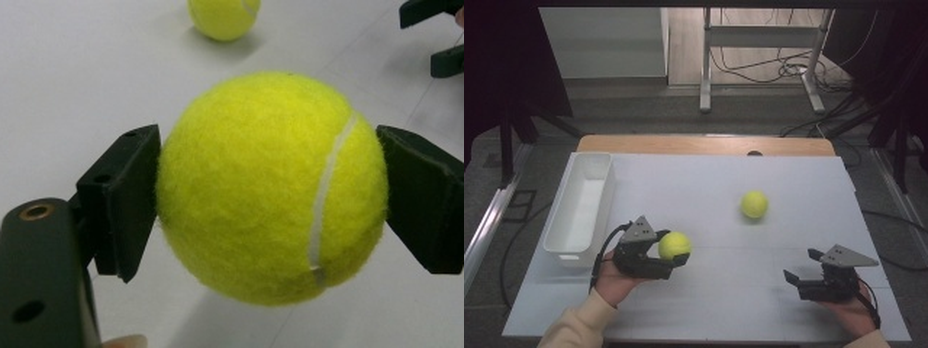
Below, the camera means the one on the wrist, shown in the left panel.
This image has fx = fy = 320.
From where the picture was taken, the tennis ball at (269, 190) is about 7.6 cm away.
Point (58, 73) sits 25.4 cm from the camera.
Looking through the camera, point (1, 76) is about 24.4 cm away.
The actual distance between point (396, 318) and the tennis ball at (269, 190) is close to 15.0 cm.
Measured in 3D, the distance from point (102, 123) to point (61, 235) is 17.8 cm.
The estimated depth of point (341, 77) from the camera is 30.0 cm.
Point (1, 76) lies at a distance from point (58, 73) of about 3.8 cm.
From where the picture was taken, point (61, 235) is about 6.7 cm away.
